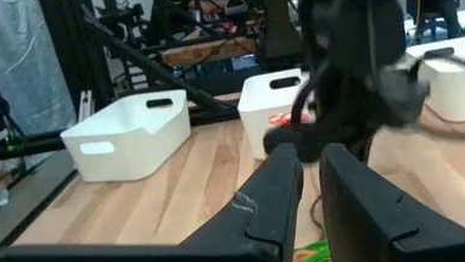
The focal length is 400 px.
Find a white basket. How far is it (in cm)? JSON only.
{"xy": [123, 141], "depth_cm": 56.9}
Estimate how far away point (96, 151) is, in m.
0.582
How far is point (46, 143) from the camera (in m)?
0.710
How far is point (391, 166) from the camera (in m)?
0.497
